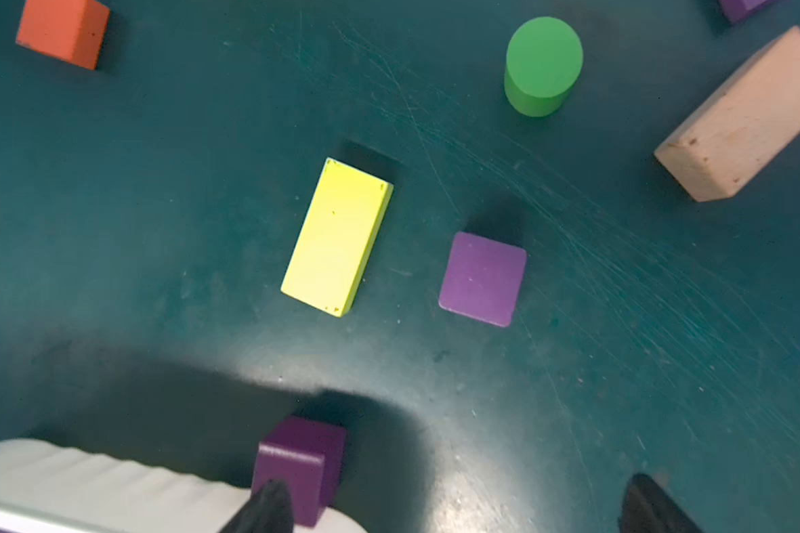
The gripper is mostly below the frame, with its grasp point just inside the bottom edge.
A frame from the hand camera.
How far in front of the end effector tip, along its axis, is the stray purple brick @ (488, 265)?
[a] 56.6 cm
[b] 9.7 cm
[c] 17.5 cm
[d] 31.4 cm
b

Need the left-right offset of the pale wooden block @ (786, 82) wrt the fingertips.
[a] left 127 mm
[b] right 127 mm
b

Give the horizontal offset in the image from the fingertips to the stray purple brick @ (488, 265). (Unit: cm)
Right 1.6 cm

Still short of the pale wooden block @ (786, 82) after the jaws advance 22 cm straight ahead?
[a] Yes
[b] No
b

